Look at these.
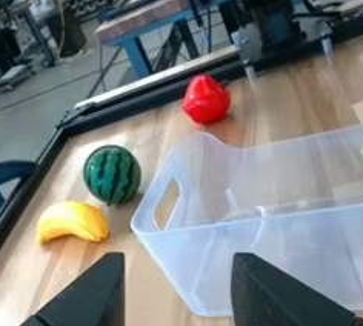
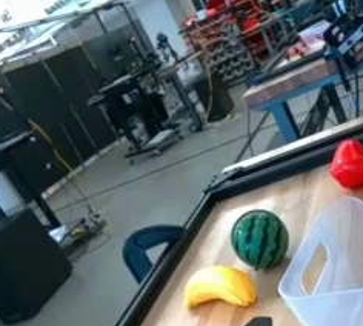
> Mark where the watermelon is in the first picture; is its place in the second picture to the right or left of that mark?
right
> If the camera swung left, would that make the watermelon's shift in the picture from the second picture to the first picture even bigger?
no
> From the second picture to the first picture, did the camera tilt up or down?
down
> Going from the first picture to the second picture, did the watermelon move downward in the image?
yes
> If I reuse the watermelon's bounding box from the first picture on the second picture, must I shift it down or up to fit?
down
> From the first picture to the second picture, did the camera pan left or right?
left
